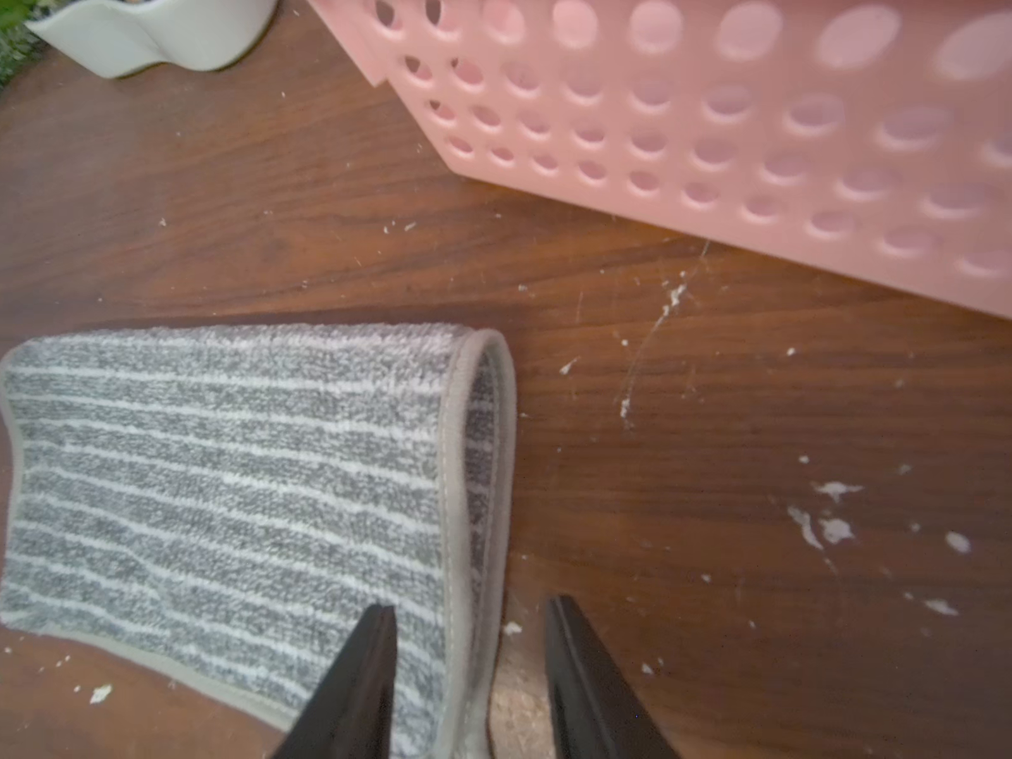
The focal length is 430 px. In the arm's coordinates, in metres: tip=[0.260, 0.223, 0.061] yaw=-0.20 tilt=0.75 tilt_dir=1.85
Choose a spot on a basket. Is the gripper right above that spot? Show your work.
Basket: at (823, 133)
Going straight down, the gripper lands at: (505, 580)
Error right in the image: about 0.075 m
Error up in the image: about 0.088 m
Image right, in the arm's axes = (cos(yaw), sin(yaw)) = (cos(-0.20), sin(-0.20)) = (0.980, -0.199)
Image up, in the arm's axes = (-sin(yaw), cos(yaw)) = (0.199, 0.980)
Move = error right * image right + error up * image up = 0.075 * (0.980, -0.199) + 0.088 * (0.199, 0.980) = (0.091, 0.071) m
New position = tip + move = (0.260, 0.223) + (0.091, 0.071) = (0.351, 0.294) m
Distance to move = sqrt(0.091^2 + 0.071^2) = 0.115 m
Lined up (within 0.02 m)? 0.115 >= 0.02, so no
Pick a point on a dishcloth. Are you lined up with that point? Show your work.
Dishcloth: at (258, 481)
Going straight down, the gripper lands at: (505, 580)
Error right in the image: about -0.094 m
Error up in the image: about 0.027 m
Image right, in the arm's axes = (cos(yaw), sin(yaw)) = (cos(-0.20), sin(-0.20)) = (0.980, -0.199)
Image up, in the arm's axes = (-sin(yaw), cos(yaw)) = (0.199, 0.980)
Move = error right * image right + error up * image up = -0.094 * (0.980, -0.199) + 0.027 * (0.199, 0.980) = (-0.087, 0.045) m
New position = tip + move = (0.260, 0.223) + (-0.087, 0.045) = (0.173, 0.268) m
Distance to move = sqrt((-0.087)^2 + 0.045^2) = 0.098 m
Lined up (within 0.02 m)? 0.098 >= 0.02, so no
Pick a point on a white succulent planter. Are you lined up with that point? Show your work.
White succulent planter: at (115, 35)
Going straight down, the gripper lands at: (505, 580)
Error right in the image: about -0.197 m
Error up in the image: about 0.239 m
Image right, in the arm's axes = (cos(yaw), sin(yaw)) = (cos(-0.20), sin(-0.20)) = (0.980, -0.199)
Image up, in the arm's axes = (-sin(yaw), cos(yaw)) = (0.199, 0.980)
Move = error right * image right + error up * image up = -0.197 * (0.980, -0.199) + 0.239 * (0.199, 0.980) = (-0.145, 0.273) m
New position = tip + move = (0.260, 0.223) + (-0.145, 0.273) = (0.115, 0.496) m
Distance to move = sqrt((-0.145)^2 + 0.273^2) = 0.309 m
Lined up (within 0.02 m)? 0.309 >= 0.02, so no
